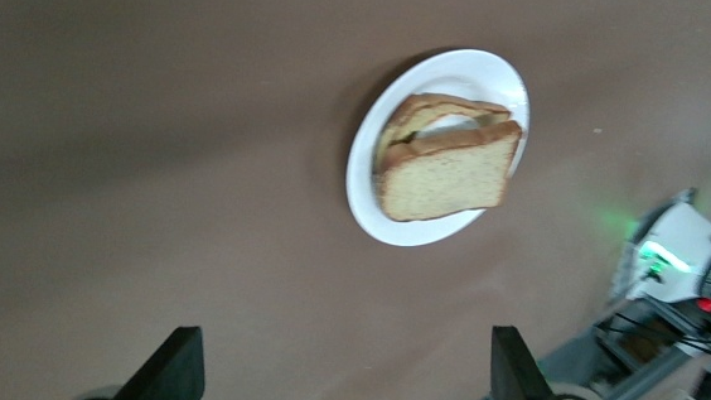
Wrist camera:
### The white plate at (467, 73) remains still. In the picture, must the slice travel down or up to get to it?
up

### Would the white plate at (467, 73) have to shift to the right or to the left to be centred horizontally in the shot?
left

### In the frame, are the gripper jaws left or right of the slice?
left

